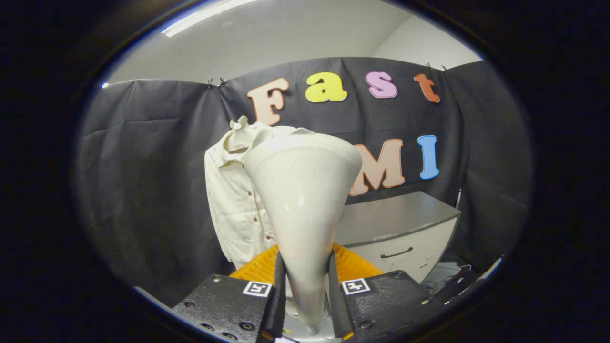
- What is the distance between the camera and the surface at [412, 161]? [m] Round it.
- 0.75 m from the camera.
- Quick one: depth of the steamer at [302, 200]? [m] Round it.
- Looks like 0.11 m.
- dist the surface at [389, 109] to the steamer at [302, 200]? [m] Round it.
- Approximately 0.89 m.
